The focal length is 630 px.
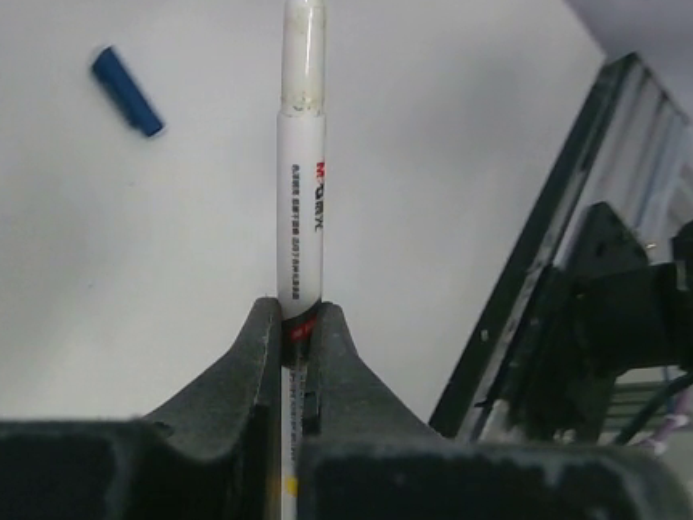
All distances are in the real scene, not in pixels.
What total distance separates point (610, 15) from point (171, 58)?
44.0 centimetres

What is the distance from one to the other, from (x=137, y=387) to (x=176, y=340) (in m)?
0.03

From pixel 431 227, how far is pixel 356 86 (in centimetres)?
9.5

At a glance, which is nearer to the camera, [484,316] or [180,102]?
[180,102]

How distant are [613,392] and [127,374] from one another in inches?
12.69

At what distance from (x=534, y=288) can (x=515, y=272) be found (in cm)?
1.9

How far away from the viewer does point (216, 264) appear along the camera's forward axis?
28.9 cm

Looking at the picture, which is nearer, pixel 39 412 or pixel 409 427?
pixel 409 427

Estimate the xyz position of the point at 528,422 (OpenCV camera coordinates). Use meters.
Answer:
(0.106, 0.095, 0.372)

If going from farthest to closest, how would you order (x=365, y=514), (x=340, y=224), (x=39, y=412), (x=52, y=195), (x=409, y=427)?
(x=340, y=224) > (x=52, y=195) > (x=39, y=412) > (x=409, y=427) > (x=365, y=514)

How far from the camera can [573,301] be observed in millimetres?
419

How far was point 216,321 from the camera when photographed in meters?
0.28

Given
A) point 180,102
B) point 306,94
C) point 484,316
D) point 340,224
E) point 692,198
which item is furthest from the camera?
point 692,198

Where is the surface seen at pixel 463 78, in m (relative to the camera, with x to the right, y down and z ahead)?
(0.080, -0.124, 0.429)

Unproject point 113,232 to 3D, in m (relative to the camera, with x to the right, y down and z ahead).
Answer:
(-0.099, -0.012, 0.264)

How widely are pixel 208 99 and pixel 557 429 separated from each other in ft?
0.91

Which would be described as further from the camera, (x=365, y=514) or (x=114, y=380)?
(x=114, y=380)

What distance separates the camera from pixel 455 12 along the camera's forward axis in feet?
1.45

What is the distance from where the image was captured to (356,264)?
1.105ft

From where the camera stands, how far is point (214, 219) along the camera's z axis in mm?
293

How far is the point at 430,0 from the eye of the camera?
1.401 ft

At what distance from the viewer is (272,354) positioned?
10.8 cm

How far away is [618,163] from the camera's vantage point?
1.699 feet
